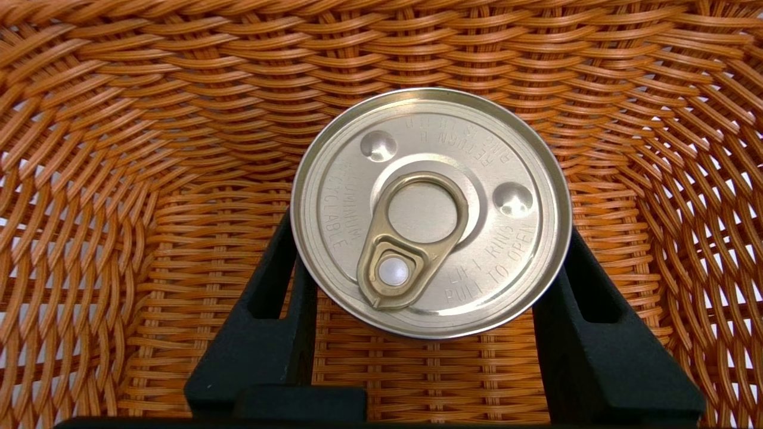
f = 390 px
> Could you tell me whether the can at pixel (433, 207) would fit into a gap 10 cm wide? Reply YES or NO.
YES
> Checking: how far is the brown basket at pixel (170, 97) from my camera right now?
About 16 cm
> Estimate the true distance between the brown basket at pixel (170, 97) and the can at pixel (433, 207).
About 13 cm
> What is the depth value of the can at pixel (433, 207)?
About 9 cm
